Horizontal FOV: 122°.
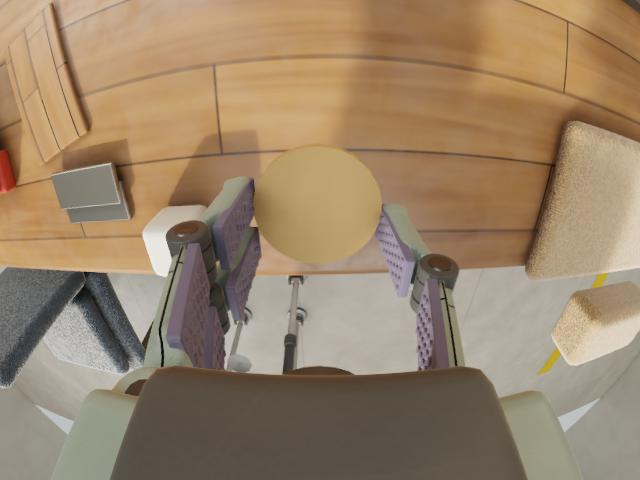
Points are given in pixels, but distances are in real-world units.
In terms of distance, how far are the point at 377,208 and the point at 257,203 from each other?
0.056 metres

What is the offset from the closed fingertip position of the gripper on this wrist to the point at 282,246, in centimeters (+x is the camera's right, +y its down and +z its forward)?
(-1.7, 0.5, 1.6)

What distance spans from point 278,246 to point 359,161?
57 mm

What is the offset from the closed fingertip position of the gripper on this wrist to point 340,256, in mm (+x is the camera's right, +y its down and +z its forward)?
(12, 10, 19)

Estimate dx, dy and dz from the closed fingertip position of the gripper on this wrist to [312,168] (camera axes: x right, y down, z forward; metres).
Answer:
(-0.002, -0.030, -0.004)

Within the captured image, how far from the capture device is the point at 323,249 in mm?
149

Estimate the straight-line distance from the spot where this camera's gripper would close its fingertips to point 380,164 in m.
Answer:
0.182

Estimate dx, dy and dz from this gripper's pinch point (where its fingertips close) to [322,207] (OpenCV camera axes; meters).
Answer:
(0.002, -0.014, 0.005)

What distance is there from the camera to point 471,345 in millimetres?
1630

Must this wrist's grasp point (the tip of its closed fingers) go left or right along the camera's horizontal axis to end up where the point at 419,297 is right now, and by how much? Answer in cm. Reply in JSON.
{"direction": "right", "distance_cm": 3.6}

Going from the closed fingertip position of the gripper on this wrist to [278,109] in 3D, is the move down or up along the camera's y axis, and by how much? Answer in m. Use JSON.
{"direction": "up", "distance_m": 0.119}

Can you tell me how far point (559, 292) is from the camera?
1.448 metres

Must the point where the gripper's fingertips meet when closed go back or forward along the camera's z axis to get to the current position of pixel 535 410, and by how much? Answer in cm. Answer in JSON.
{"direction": "back", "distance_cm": 9.8}

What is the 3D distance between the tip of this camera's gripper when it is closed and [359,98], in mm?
182

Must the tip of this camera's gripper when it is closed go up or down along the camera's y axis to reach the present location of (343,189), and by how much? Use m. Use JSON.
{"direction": "up", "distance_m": 0.021}

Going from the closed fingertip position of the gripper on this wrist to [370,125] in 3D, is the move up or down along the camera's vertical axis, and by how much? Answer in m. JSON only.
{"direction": "up", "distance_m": 0.107}

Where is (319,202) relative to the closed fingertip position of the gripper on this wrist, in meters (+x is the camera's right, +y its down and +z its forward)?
(0.001, -0.016, 0.004)

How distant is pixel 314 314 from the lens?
1446mm

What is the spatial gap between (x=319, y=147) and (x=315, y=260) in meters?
0.058

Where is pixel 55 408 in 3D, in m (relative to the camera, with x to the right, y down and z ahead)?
(-3.641, 2.319, 2.532)
